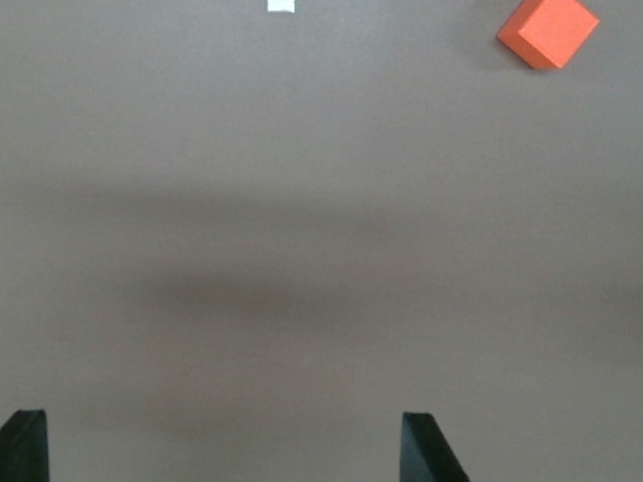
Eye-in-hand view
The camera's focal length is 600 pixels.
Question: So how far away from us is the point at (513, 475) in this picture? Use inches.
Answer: 26.3 inches

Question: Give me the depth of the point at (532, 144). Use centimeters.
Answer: 57.3 centimeters

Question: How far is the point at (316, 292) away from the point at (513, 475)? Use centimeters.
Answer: 29.4 centimeters

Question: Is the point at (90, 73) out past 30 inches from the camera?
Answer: No

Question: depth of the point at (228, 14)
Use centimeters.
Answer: 51.0 centimeters

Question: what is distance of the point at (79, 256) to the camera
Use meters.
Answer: 0.554 meters

